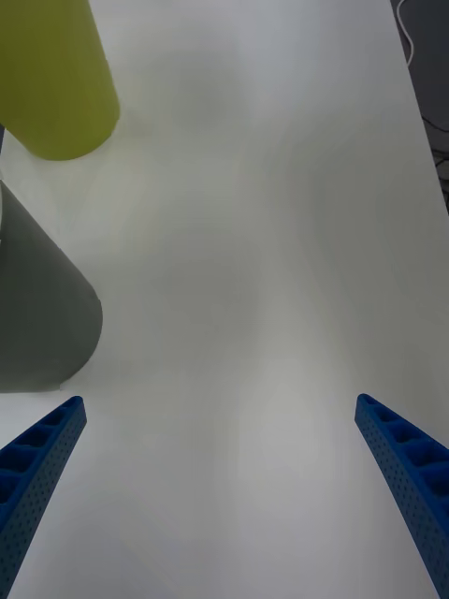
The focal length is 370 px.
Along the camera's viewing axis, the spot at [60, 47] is 15.2 in out.
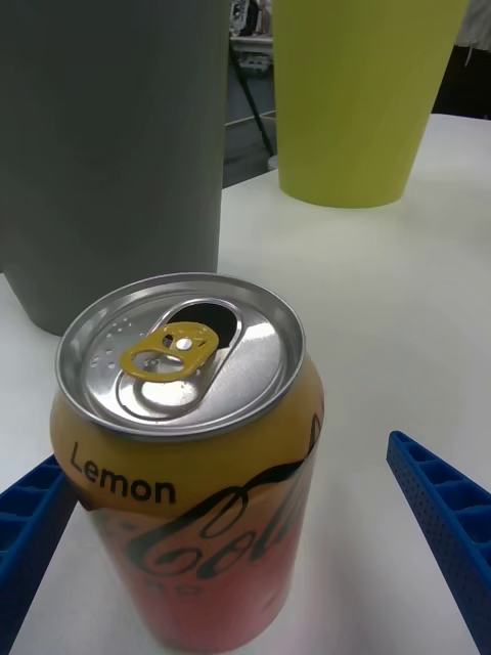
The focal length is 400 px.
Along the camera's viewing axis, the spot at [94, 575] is 6.6 in out.
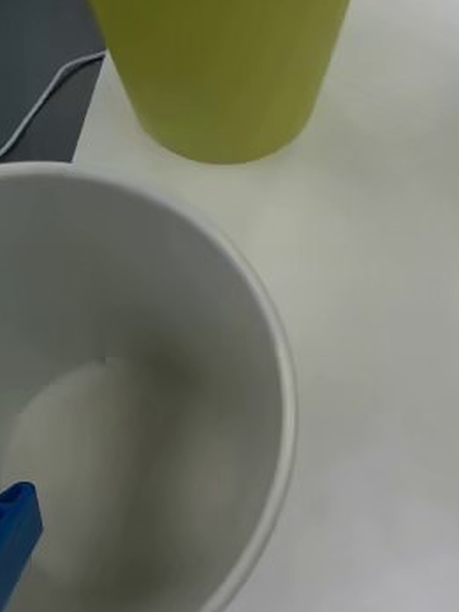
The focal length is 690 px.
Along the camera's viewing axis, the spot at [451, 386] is 19.8 in out.
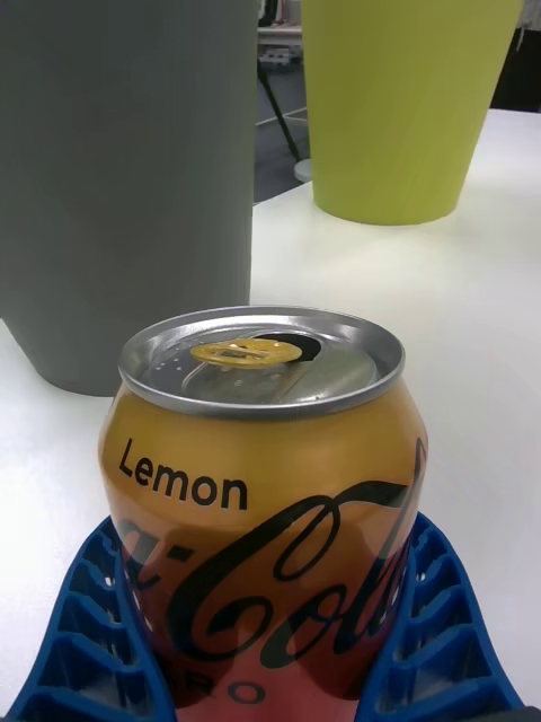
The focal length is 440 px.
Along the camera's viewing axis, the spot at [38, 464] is 9.3 in out.
